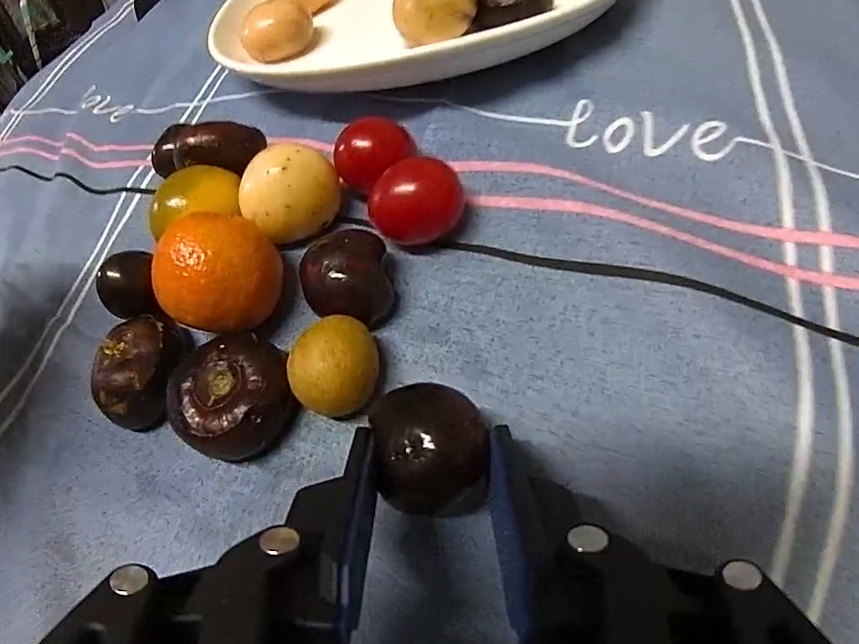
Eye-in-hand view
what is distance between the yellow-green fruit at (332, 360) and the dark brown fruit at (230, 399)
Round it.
3 cm.
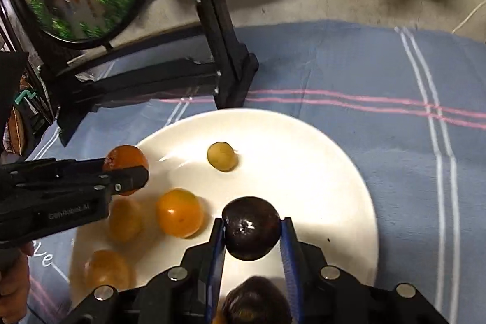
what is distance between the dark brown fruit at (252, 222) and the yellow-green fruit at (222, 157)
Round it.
12 cm.
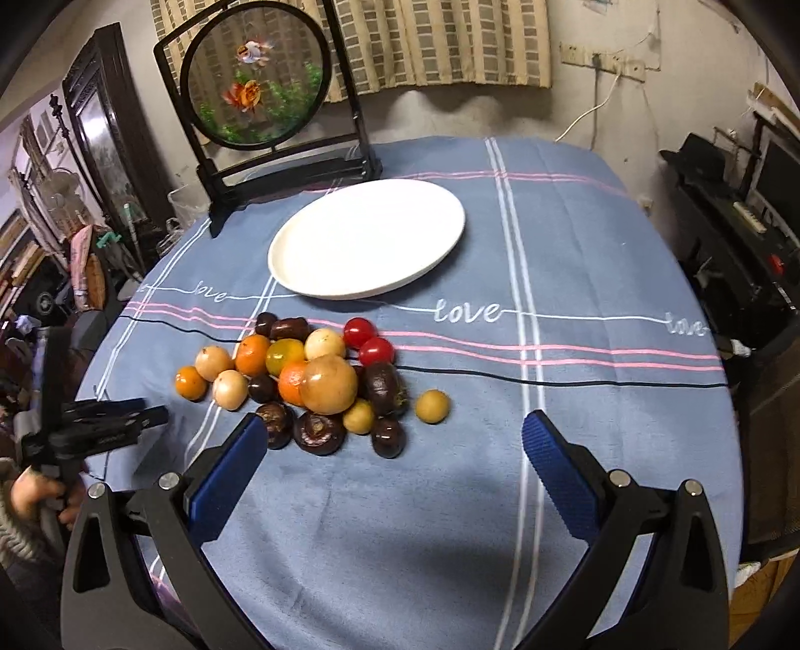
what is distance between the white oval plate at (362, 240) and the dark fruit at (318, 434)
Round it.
26 cm.
